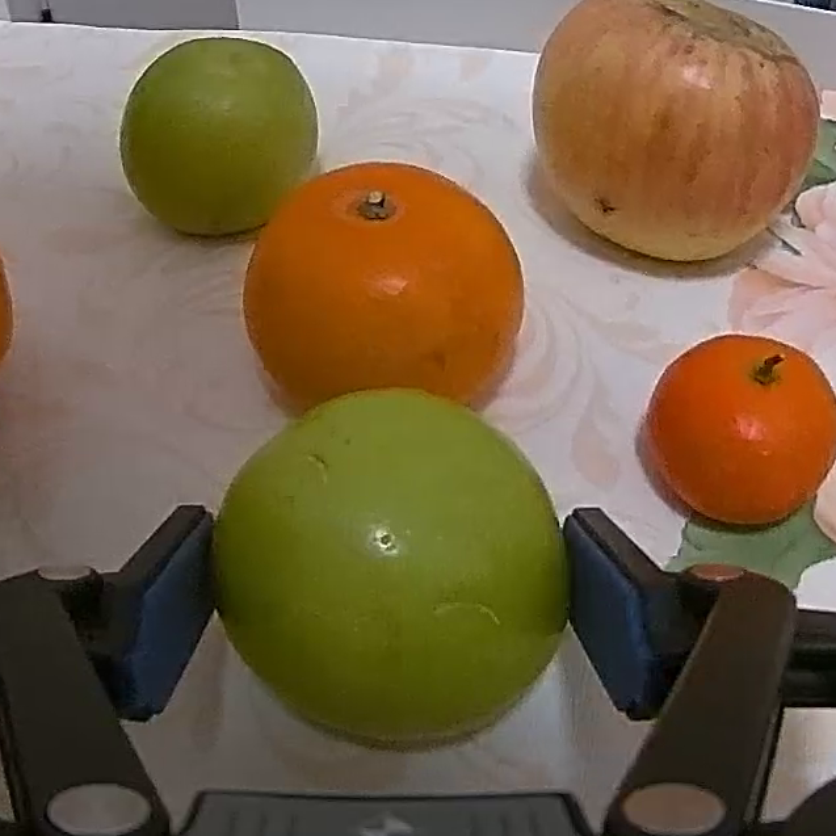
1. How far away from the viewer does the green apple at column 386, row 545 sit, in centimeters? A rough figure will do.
about 12 centimeters
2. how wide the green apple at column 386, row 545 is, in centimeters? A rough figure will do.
about 5 centimeters
